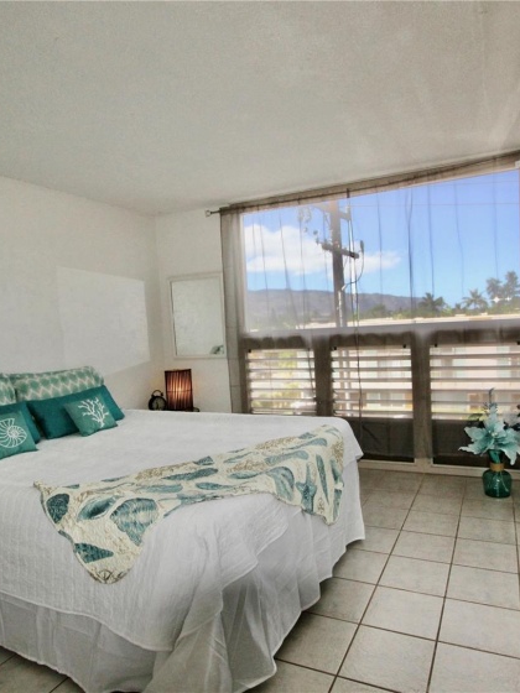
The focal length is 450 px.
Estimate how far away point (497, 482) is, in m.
3.301
